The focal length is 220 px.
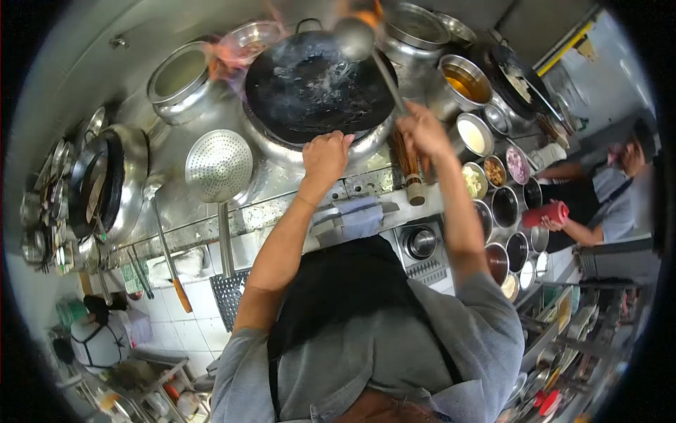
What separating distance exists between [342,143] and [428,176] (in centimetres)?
18.5

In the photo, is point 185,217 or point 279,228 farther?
point 185,217

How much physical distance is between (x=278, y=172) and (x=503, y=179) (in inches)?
30.42

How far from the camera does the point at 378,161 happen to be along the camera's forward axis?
703 mm

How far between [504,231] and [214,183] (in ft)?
3.39

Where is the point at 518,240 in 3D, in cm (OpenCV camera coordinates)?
(68.5, 13.7, 58.3)

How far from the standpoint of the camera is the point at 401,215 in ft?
1.98

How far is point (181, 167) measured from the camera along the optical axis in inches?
25.55

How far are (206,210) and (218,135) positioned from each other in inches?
9.67

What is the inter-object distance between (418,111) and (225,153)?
1.864 ft

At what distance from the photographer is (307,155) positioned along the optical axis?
0.42m

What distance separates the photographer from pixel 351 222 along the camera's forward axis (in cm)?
57.2

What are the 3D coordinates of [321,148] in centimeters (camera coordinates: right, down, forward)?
(-2.6, -10.7, 41.1)

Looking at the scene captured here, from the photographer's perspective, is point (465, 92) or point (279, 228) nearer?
point (279, 228)

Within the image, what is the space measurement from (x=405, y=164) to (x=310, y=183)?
34.8 cm

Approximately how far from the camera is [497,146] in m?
0.76

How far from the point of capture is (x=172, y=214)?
0.61m

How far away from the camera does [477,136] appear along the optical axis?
25.43 inches

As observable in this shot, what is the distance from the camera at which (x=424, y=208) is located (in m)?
0.61

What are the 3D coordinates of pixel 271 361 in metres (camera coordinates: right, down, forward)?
(-0.076, 0.188, 0.202)
